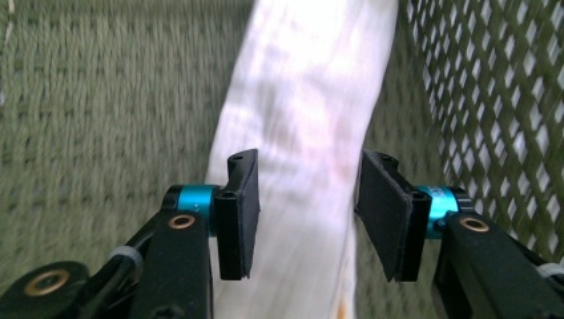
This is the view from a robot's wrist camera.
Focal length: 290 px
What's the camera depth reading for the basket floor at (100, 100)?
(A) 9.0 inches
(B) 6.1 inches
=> B
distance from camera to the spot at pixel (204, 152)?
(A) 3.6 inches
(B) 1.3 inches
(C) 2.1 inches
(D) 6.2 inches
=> D
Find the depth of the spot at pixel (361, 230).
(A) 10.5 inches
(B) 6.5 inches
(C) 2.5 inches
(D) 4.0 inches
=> B
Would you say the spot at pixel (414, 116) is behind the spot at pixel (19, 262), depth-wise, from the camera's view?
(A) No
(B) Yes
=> B
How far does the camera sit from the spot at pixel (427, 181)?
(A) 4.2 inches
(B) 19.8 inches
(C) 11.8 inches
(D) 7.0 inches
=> D
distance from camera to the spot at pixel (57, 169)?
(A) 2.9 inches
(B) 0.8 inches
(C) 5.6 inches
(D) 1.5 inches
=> C
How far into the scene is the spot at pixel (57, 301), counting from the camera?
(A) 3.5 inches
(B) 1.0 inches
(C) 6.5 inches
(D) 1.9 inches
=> D
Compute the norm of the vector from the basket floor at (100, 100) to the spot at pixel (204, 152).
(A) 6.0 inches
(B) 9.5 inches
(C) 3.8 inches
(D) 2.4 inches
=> D
